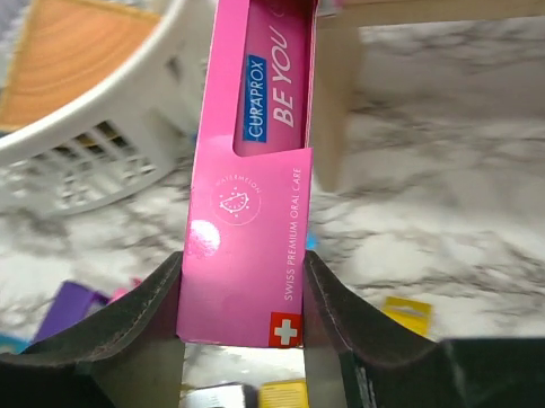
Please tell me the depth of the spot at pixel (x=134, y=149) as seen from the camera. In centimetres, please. 44.9 centimetres.
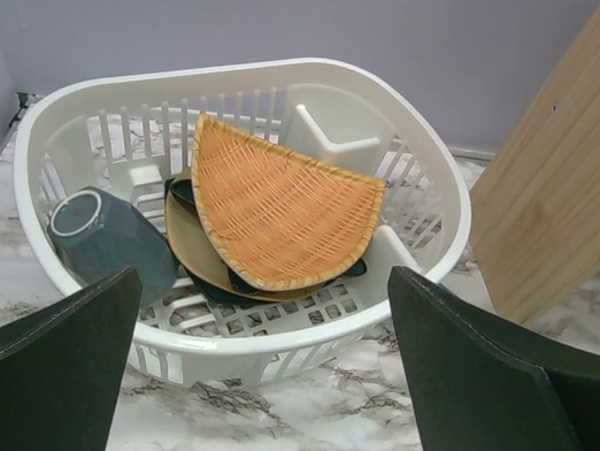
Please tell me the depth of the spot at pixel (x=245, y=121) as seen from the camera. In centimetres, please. 55.5 centimetres.
